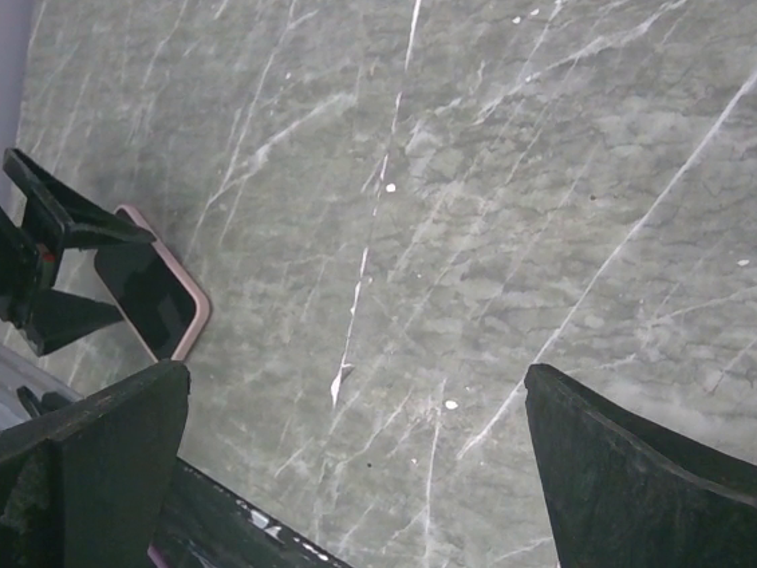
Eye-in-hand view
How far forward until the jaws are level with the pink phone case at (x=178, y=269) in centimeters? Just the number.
24.7
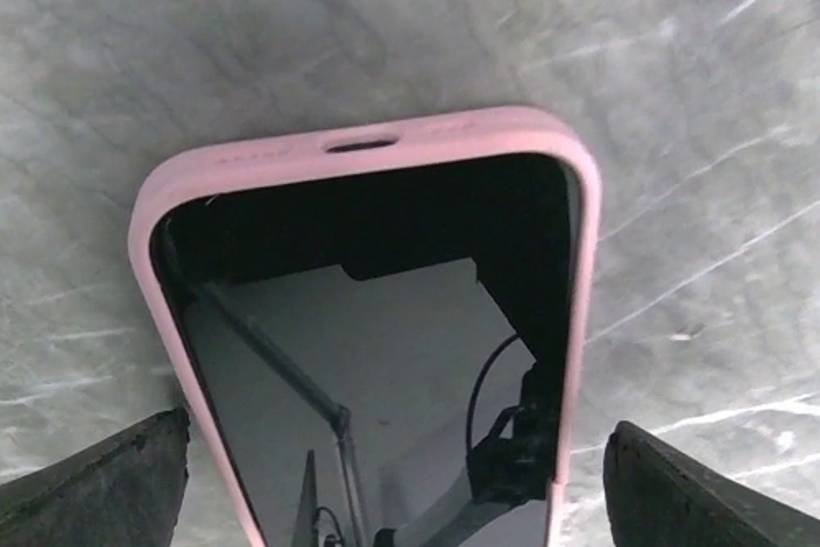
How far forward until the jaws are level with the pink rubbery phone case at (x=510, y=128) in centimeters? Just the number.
1.6
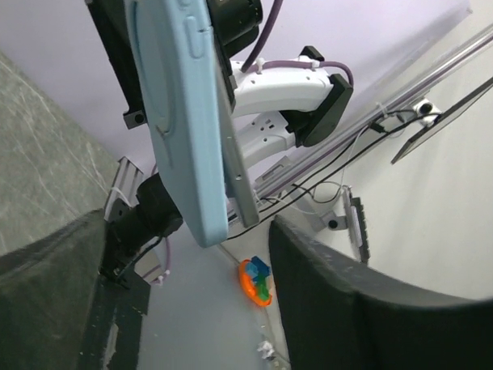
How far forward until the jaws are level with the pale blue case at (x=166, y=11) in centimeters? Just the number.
1.7
